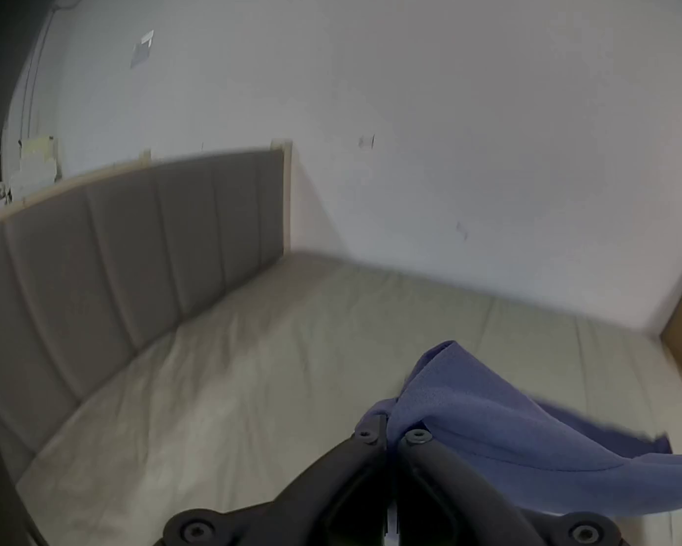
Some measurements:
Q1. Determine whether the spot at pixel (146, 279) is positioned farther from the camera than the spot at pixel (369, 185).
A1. no

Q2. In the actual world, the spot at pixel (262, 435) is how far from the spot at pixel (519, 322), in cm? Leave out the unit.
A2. 66.3

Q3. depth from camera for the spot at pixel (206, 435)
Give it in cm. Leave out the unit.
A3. 33.8

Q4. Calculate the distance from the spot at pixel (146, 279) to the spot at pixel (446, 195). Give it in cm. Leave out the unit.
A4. 78.1

